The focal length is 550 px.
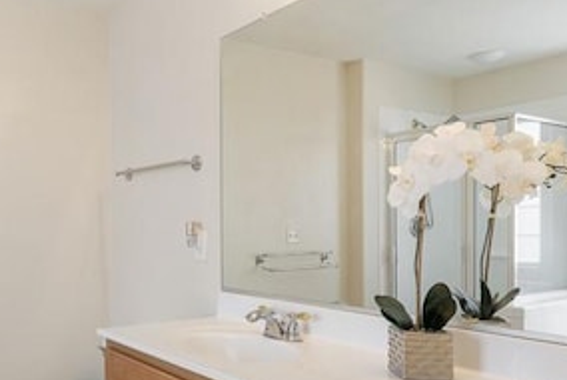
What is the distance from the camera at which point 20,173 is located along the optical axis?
249 cm

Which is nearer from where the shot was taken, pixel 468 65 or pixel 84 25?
pixel 468 65

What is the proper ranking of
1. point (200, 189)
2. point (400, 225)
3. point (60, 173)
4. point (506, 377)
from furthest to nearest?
point (60, 173) → point (200, 189) → point (400, 225) → point (506, 377)

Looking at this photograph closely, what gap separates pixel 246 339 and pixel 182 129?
3.20 feet

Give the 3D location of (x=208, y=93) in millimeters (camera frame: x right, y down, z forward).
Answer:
(-310, -376, 2183)

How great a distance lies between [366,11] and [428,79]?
312 mm

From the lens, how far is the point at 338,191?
1780mm

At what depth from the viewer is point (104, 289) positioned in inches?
108

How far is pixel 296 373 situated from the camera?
1319 mm

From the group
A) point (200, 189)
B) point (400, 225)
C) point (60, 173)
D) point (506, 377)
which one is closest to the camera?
point (506, 377)

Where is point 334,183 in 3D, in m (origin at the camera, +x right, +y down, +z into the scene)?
(0.14, -0.01, 1.79)

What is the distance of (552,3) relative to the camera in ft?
4.61

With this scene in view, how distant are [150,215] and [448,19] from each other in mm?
1471

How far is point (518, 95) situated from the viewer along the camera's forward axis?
1.43m

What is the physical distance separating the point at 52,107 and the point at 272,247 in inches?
57.0

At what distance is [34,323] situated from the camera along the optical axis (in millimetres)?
2483

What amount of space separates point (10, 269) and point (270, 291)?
1.35 meters

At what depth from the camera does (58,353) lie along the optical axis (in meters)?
2.55

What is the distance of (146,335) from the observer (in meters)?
1.68

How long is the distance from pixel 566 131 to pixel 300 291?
2.85 ft

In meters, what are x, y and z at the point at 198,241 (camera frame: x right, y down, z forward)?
(-0.36, 0.21, 2.20)

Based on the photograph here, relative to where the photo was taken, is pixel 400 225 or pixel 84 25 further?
pixel 84 25
